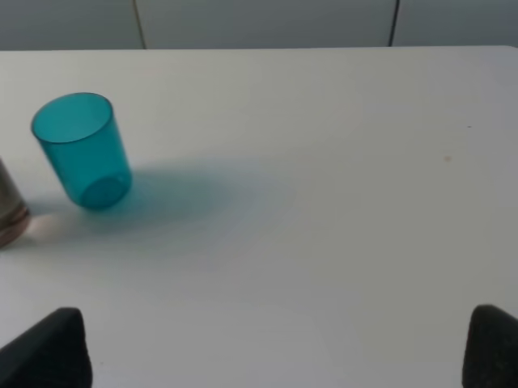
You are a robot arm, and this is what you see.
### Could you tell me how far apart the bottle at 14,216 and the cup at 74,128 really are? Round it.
4 inches

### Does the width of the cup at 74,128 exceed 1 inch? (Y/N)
Y

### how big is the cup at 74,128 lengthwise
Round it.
4 inches

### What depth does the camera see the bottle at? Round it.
17 inches

